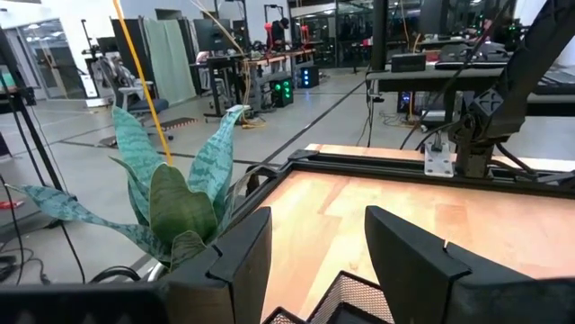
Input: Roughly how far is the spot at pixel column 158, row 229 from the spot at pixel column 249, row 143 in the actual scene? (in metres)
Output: 3.21 meters
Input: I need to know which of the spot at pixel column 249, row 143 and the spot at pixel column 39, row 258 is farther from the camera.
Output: The spot at pixel column 249, row 143
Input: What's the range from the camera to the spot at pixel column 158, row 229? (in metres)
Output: 0.22 meters
